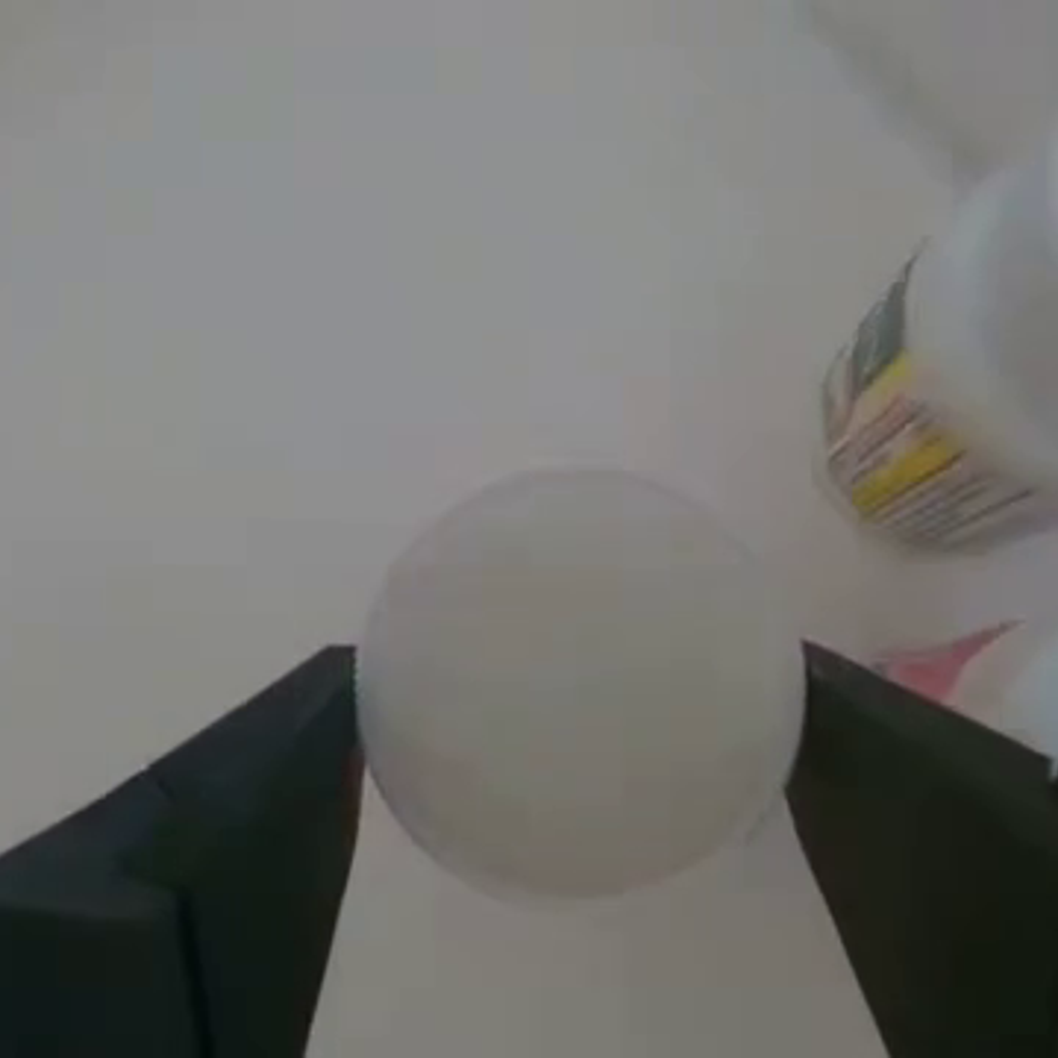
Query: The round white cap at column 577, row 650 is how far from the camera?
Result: 9.1 cm
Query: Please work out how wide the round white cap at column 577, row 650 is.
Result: 4.2 cm
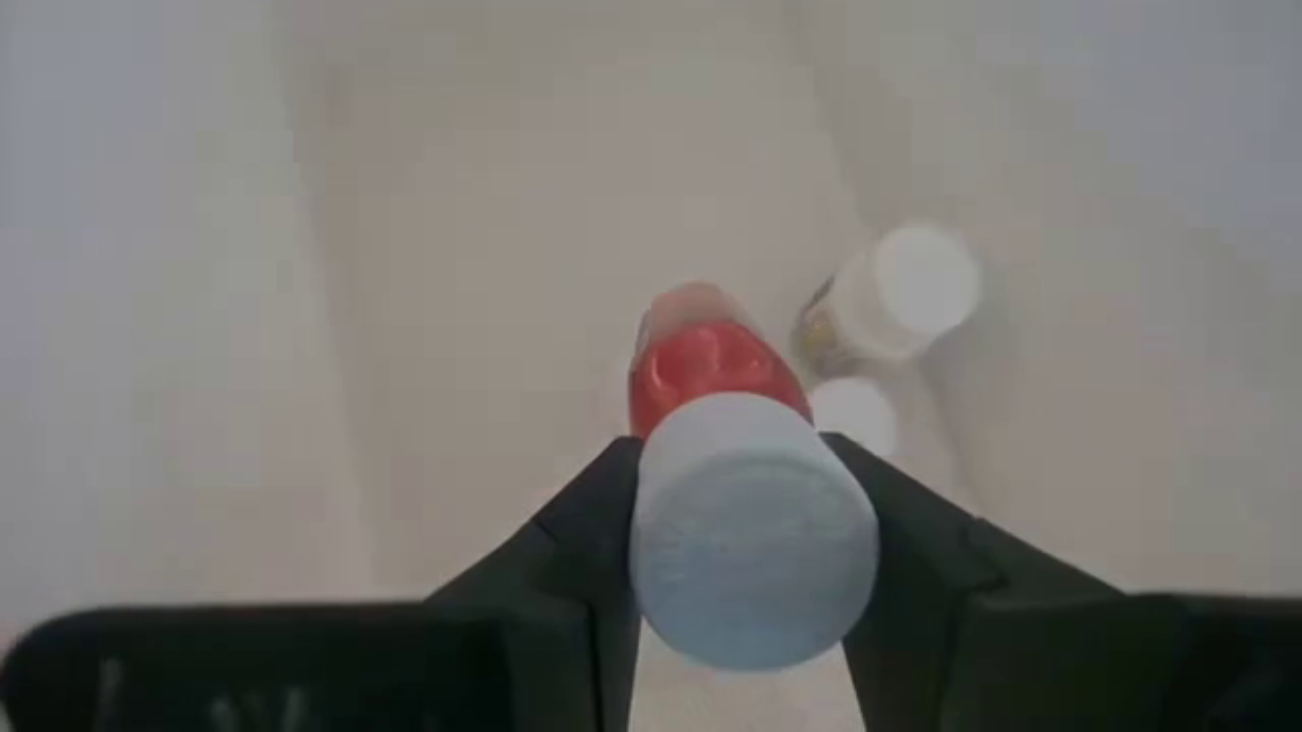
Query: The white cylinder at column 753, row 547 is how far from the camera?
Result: 7.5 cm
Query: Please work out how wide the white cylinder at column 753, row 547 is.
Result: 2.8 cm
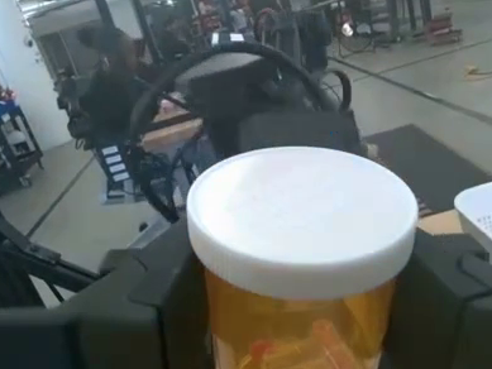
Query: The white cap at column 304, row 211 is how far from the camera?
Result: 7.0 cm
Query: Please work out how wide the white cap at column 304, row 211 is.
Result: 3.8 cm
